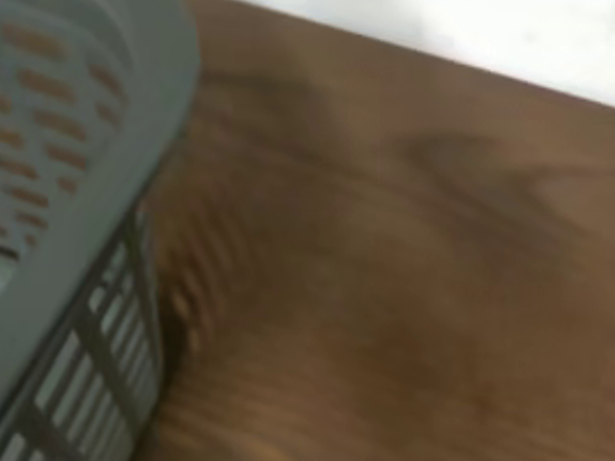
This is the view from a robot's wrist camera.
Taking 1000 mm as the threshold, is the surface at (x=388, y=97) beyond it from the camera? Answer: no
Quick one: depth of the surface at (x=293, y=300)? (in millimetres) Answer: Looks like 513 mm.
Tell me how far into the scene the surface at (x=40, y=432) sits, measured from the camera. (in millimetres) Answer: About 307 mm.
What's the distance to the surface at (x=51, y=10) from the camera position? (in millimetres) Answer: That's 313 mm.
